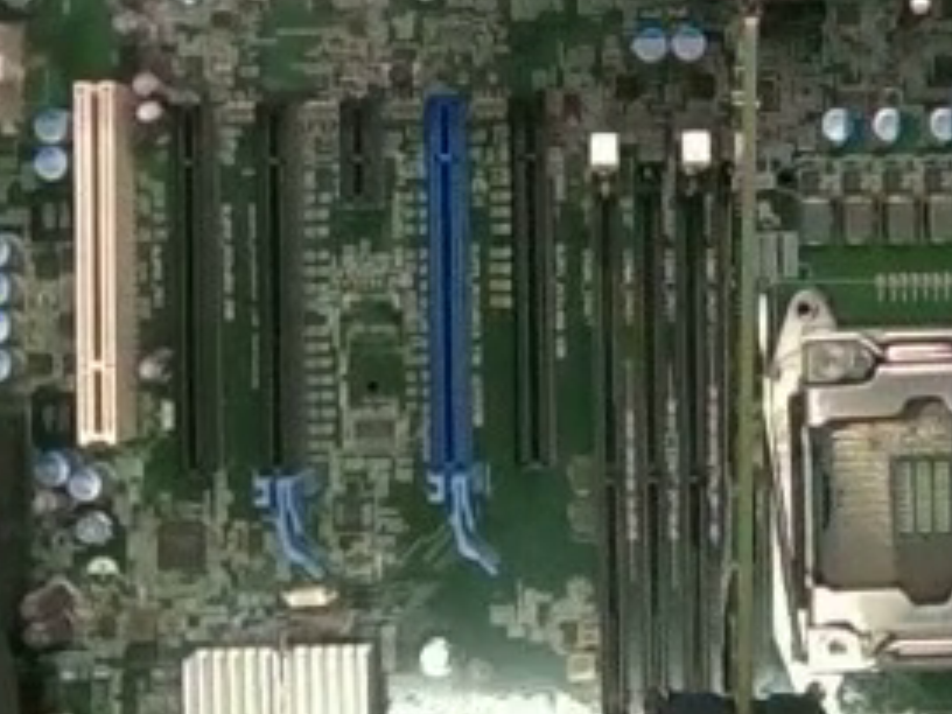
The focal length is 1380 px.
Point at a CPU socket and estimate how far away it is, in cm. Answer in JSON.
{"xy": [936, 551], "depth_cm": 33.9}
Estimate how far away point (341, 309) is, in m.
0.339
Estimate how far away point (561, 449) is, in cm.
33.9
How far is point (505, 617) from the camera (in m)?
0.337
